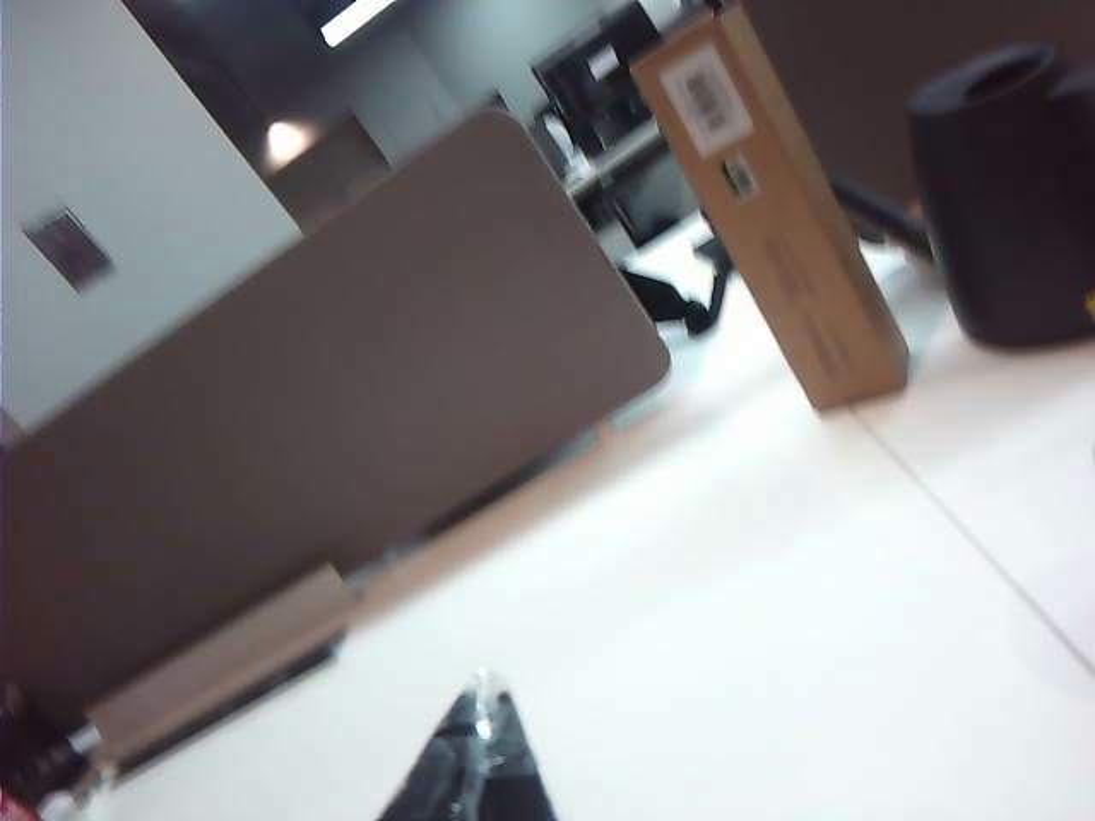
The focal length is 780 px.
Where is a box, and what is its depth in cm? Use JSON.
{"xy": [709, 84], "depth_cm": 49.7}
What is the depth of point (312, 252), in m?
0.725
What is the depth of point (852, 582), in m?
0.440
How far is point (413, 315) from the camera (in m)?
0.747
